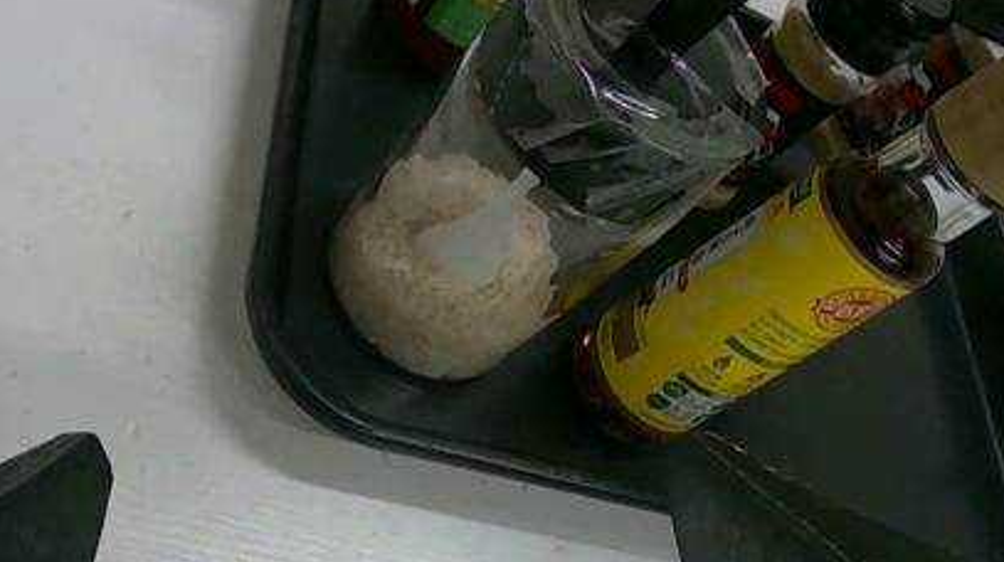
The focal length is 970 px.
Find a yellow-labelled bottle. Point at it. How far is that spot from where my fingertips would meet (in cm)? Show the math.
Where the fingertips would meet: at (382, 456), depth ≈ 14.9 cm
Yellow-labelled bottle: at (839, 247), depth ≈ 21.9 cm
Ahead = object depth - fingertip depth = 21.9 - 14.9 = 7.0 cm
Right of the fingertips ≈ 10.2 cm
Down from the fingertips ≈ -4.0 cm
Straight-line distance = √(ahead² + right² + down²) = √(7.0² + 10.2² + (-4.0)²) = 13.0 cm
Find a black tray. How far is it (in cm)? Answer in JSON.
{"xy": [928, 422], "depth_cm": 37.9}
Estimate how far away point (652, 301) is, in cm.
26.7
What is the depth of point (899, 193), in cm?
21.3
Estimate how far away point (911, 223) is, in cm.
21.4
